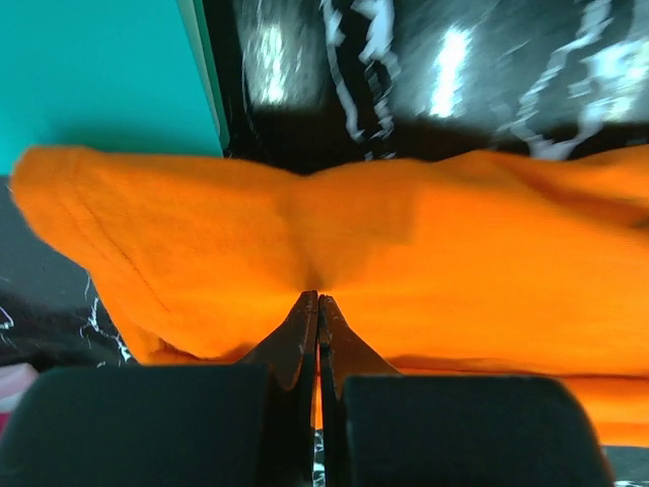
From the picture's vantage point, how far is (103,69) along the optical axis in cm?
11.1

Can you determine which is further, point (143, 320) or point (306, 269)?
point (143, 320)

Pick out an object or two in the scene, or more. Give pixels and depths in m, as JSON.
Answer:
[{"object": "orange t-shirt", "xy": [406, 255], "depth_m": 0.132}]

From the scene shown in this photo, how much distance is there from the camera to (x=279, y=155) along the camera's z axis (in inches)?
5.32

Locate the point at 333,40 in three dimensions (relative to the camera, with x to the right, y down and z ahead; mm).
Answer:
(2, -58, 111)

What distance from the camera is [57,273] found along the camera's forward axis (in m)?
0.183

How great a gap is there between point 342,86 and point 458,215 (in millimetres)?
52

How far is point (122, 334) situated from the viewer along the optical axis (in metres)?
0.190

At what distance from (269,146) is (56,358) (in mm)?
196

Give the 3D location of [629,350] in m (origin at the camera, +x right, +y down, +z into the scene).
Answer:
(0.134, 0.046, 0.173)

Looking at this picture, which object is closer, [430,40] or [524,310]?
[430,40]

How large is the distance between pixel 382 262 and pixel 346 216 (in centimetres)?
2.7

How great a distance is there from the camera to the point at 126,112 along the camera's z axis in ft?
0.390

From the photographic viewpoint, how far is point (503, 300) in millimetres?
159

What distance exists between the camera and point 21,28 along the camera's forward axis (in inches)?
4.15

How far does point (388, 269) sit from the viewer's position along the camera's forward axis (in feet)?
0.462

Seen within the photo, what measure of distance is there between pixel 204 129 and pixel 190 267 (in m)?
0.046

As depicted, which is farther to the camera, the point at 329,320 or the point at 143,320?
the point at 143,320
